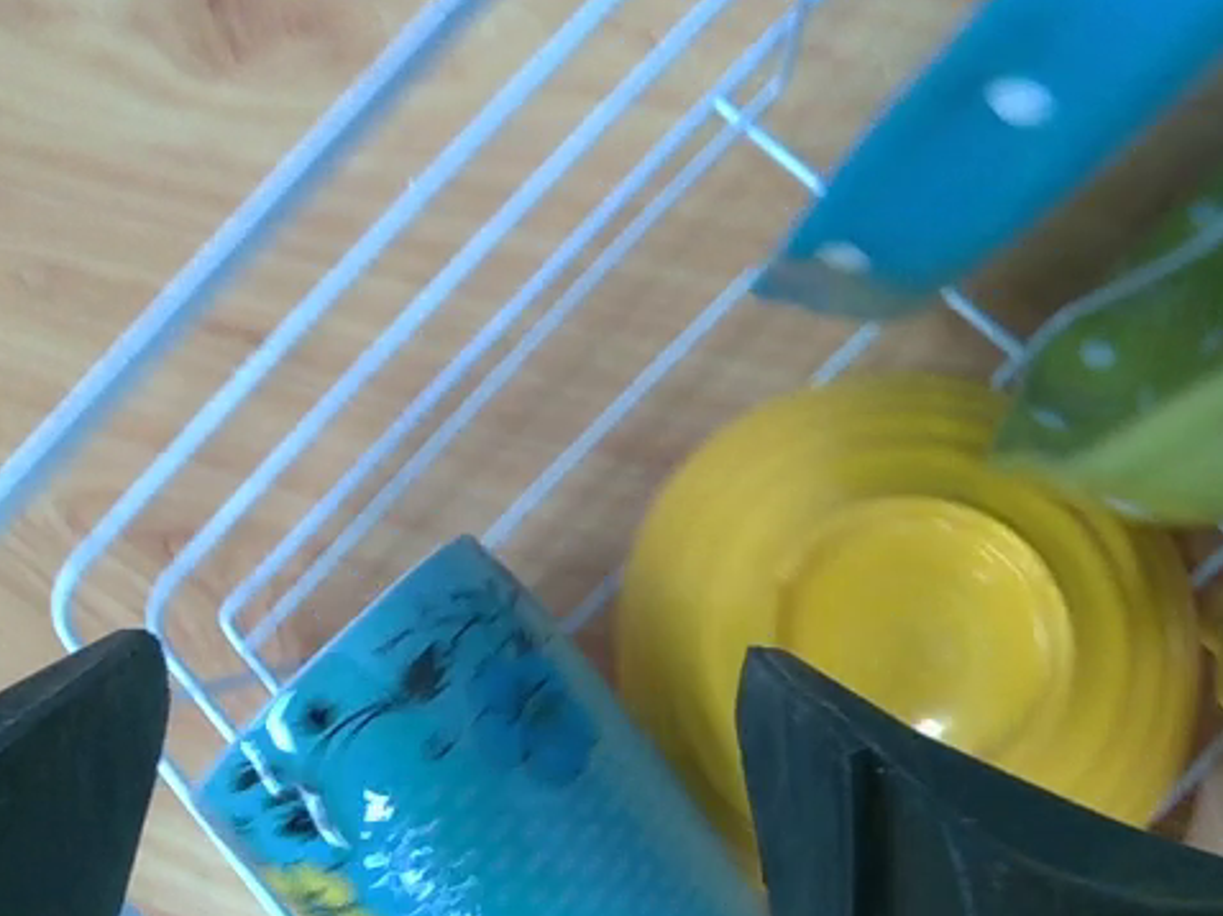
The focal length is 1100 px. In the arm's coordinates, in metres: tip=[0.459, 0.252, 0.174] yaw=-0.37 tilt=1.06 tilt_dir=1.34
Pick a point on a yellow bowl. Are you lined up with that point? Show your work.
Yellow bowl: at (843, 546)
Going straight down, the gripper lands at: (530, 673)
Gap right in the image ≈ 0.055 m
Gap up in the image ≈ 0.024 m
Image right, in the arm's axes = (cos(yaw), sin(yaw)) = (cos(-0.37), sin(-0.37)) = (0.932, -0.362)
Image up, in the arm's axes = (-sin(yaw), cos(yaw)) = (0.362, 0.932)
Move = gap right × image right + gap up × image up = 0.055 × (0.932, -0.362) + 0.024 × (0.362, 0.932) = (0.060, 0.002) m
New position = tip + move = (0.459, 0.252) + (0.060, 0.002) = (0.519, 0.254) m
Distance to move = √(0.060² + 0.002²) = 0.060 m
Lined up (within 0.02 m)? 0.060 ≥ 0.02, so no
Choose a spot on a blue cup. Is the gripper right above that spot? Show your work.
Blue cup: at (443, 797)
Going straight down, the gripper lands at: (530, 673)
Gap right in the image ≈ -0.015 m
Gap up in the image ≈ -0.021 m
Image right, in the arm's axes = (cos(yaw), sin(yaw)) = (cos(-0.37), sin(-0.37)) = (0.932, -0.362)
Image up, in the arm's axes = (-sin(yaw), cos(yaw)) = (0.362, 0.932)
Move = gap right × image right + gap up × image up = -0.015 × (0.932, -0.362) + (-0.021) × (0.362, 0.932) = (-0.022, -0.014) m
New position = tip + move = (0.459, 0.252) + (-0.022, -0.014) = (0.437, 0.238) m
Distance to move = √((-0.022)² + (-0.014)²) = 0.026 m
Lined up (within 0.02 m)? 0.026 ≥ 0.02, so no
